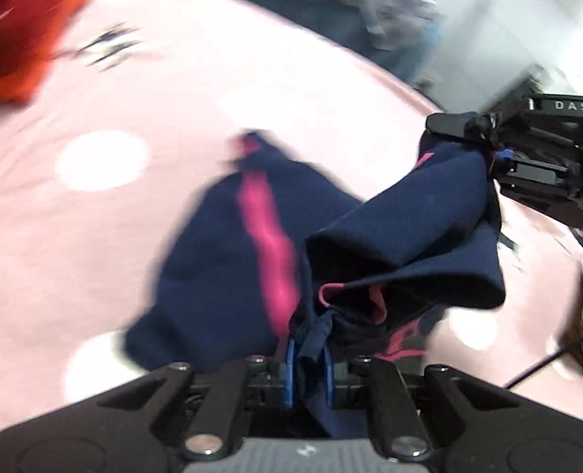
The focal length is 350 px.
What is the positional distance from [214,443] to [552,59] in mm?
1729

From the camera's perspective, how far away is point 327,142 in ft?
1.312

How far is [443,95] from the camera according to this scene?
1.483 m

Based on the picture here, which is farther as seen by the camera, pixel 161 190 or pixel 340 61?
pixel 340 61

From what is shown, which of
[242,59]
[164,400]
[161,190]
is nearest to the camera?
[164,400]

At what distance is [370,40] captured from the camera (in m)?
0.878

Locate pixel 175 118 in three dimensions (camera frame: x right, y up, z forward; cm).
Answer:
(-11.3, 11.6, 31.5)

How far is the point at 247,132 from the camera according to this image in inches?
13.67

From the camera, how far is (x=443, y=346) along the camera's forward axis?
29.7 cm

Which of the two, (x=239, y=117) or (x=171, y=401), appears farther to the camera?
(x=239, y=117)

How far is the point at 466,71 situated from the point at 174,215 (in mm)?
1589

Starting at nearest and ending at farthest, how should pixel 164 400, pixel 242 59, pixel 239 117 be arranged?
pixel 164 400 → pixel 239 117 → pixel 242 59

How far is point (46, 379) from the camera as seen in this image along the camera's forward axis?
0.156 metres

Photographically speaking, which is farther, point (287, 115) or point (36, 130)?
point (287, 115)

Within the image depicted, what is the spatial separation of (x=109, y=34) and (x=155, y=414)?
43.4 cm

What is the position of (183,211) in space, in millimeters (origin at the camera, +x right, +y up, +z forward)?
(-85, 20, 269)

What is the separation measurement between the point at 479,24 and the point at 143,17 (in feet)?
4.716

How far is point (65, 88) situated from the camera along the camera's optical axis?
0.269 m

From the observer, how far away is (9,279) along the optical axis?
6.88 inches

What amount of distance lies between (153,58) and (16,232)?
253 mm

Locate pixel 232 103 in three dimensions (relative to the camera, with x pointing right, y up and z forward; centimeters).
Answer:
(-6.6, 14.7, 36.3)

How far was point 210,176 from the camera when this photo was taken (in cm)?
30.0

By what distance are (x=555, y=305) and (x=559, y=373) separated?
113 millimetres
